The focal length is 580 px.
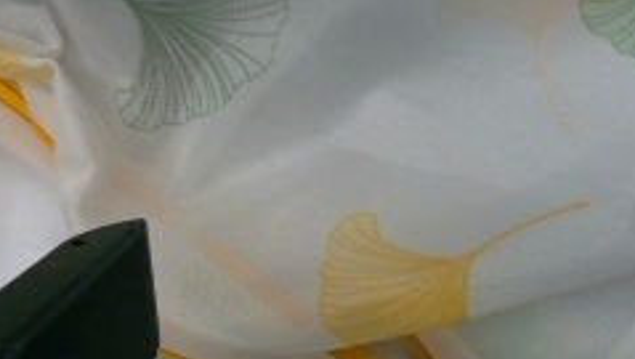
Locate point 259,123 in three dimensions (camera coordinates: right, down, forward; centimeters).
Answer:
(-1.6, -1.6, 16.5)

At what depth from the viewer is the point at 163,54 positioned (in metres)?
0.172

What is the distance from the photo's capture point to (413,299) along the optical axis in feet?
0.472

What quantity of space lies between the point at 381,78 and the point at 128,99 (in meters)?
0.073

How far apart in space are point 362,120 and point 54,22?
0.093m

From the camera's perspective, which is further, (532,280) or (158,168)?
(158,168)

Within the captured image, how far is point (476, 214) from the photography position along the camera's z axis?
150 mm

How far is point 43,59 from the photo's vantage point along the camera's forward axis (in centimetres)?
17.5

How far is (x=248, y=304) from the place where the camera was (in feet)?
0.457

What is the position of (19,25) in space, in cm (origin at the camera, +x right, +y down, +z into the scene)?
(-8.6, -4.5, 17.8)

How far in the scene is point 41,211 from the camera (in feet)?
0.562

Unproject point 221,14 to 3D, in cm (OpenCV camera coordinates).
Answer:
(-2.7, -4.7, 17.0)

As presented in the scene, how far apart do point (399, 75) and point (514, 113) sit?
3.4 centimetres

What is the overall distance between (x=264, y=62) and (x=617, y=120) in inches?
3.88

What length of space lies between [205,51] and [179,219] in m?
0.049

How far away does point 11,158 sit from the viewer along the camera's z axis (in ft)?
0.593

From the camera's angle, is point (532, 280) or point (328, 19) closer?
point (532, 280)

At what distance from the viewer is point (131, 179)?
6.49 inches

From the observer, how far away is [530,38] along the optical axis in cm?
16.4

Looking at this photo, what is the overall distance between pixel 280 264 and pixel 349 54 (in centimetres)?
6.4

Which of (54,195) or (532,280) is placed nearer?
(532,280)
